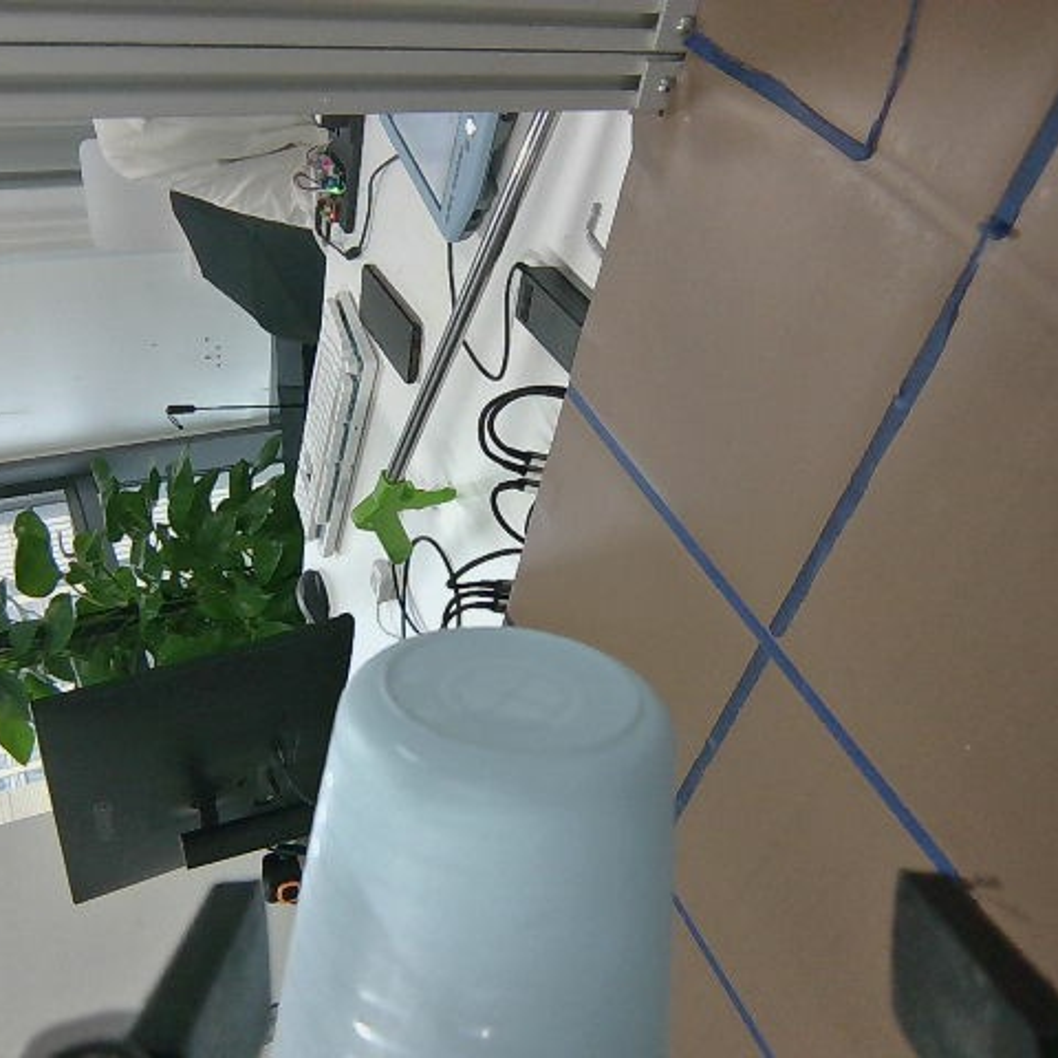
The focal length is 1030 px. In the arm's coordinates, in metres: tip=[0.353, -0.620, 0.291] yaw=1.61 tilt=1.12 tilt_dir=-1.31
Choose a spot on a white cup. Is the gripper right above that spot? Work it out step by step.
White cup: at (490, 871)
Spot straight below the gripper: (573, 897)
Gap right in the picture ≈ 0.001 m
Gap up in the picture ≈ 0.010 m
Picture right, in the arm's axes = (cos(yaw), sin(yaw)) = (cos(1.61), sin(1.61)) = (-0.039, 0.999)
Picture up, in the arm's axes = (-sin(yaw), cos(yaw)) = (-0.999, -0.039)
Move = gap right · picture right + gap up · picture up = 0.001 · (-0.039, 0.999) + 0.010 · (-0.999, -0.039) = (-0.010, 0.001) m
Goal = tip + move = (0.353, -0.620) + (-0.010, 0.001) = (0.343, -0.619) m
Length of the move = √((-0.010)² + 0.001²) = 0.010 m
Lined up (within 0.02 m)? 0.010 < 0.02, so yes
